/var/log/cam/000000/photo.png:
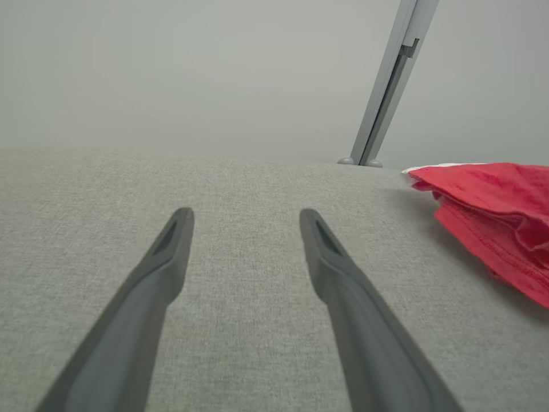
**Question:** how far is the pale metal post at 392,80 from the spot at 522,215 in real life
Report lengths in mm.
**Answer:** 499

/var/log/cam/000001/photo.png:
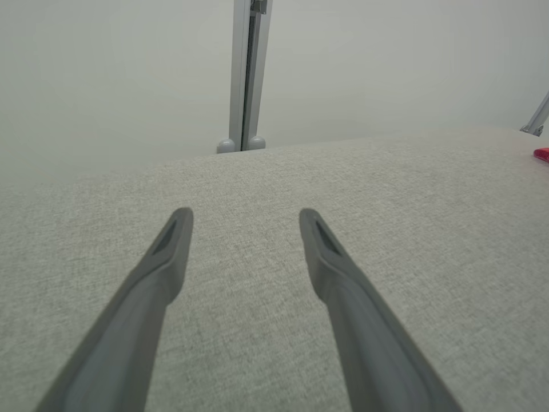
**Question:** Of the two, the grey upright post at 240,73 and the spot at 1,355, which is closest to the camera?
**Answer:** spot at 1,355

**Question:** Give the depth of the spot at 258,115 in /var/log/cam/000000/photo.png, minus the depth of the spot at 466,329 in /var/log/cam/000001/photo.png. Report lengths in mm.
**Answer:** 464

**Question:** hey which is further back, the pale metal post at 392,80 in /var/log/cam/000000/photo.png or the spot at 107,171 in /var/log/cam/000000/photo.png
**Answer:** pale metal post at 392,80 in /var/log/cam/000000/photo.png

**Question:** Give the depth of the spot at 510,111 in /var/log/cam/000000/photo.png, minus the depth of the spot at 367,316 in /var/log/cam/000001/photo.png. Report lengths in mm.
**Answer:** 567

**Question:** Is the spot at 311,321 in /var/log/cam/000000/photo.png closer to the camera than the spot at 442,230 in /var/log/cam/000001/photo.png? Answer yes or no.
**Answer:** Yes.

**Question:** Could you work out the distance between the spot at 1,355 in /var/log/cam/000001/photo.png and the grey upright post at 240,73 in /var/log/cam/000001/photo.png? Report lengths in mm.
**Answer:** 511

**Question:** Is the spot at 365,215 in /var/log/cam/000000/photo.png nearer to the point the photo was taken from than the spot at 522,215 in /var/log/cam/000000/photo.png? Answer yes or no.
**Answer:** No.

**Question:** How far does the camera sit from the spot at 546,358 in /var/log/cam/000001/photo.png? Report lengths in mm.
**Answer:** 134

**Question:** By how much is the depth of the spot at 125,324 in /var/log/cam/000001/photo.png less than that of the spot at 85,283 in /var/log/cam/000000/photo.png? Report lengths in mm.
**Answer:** 109

